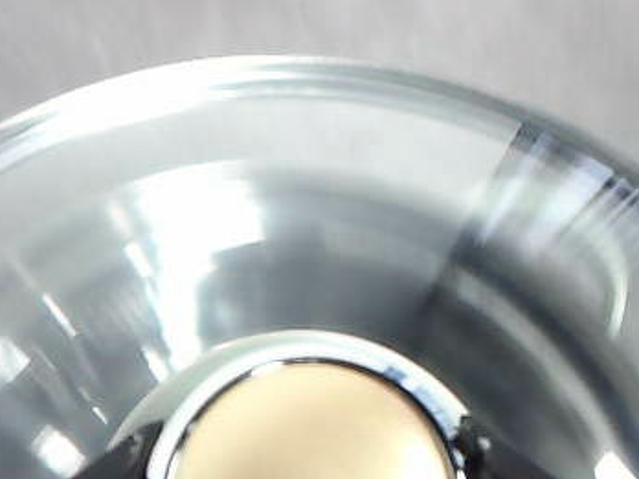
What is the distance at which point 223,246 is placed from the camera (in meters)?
0.201

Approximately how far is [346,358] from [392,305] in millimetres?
89

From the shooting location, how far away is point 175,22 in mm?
517

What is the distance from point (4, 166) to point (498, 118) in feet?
0.383

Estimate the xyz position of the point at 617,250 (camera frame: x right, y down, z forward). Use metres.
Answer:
(0.069, 0.003, 0.194)

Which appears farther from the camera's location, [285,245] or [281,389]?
[285,245]

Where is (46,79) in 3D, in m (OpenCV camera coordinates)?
(-0.157, -0.092, 0.484)

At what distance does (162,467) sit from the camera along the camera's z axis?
4.43 inches

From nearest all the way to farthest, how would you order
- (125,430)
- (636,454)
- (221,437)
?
(221,437) → (125,430) → (636,454)

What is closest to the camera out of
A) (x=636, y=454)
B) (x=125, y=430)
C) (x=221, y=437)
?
(x=221, y=437)

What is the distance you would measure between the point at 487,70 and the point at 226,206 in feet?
1.143

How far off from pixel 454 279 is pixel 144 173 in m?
0.078

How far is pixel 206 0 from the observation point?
52.9 cm

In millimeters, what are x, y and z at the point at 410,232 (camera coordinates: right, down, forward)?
(22, -2, 202)

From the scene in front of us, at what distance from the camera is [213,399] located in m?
0.111

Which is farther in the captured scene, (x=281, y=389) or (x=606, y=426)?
(x=606, y=426)

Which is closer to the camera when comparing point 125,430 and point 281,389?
point 281,389

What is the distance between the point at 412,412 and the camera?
0.110m

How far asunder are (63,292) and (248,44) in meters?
0.346

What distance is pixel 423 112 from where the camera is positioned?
20.5cm

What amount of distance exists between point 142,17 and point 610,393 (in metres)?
0.409

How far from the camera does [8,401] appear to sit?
0.187 m

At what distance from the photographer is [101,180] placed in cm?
19.5
